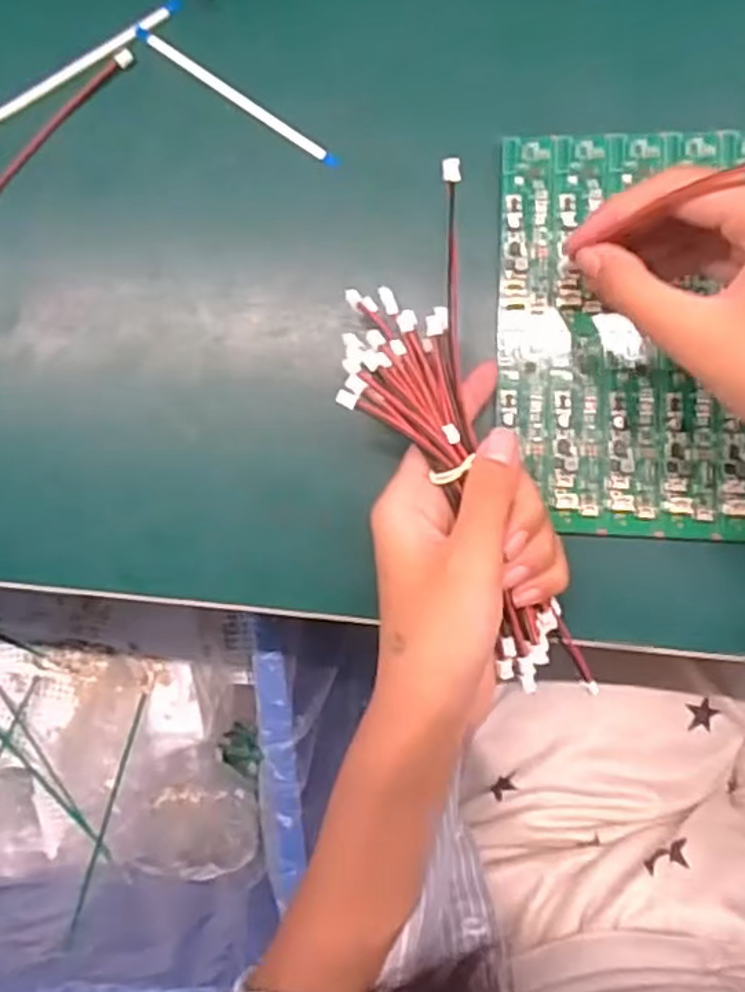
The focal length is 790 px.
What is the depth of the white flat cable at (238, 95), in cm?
36.2
